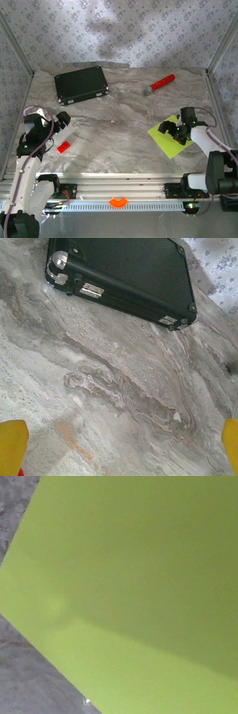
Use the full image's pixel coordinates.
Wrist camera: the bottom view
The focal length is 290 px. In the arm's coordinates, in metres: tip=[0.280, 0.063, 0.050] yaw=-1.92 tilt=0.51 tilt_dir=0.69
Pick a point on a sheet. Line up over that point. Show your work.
Sheet: pixel (195, 525)
Spot straight below the gripper: (161, 635)
Error right in the picture ~ 0.014 m
Error up in the picture ~ 0.047 m
Picture right, in the arm's axes = (cos(yaw), sin(yaw)) = (cos(-1.92), sin(-1.92)) = (-0.342, -0.940)
Picture up, in the arm's axes = (-sin(yaw), cos(yaw)) = (0.940, -0.342)
Move = error right * picture right + error up * picture up = 0.014 * (-0.342, -0.940) + 0.047 * (0.940, -0.342) = (0.039, -0.029) m
New position = tip + move = (0.280, 0.063) + (0.039, -0.029) = (0.319, 0.034) m
Distance to move = sqrt(0.039**2 + (-0.029)**2) = 0.049 m
Lined up before moving (within 0.02 m)? 0.049 >= 0.02, so no
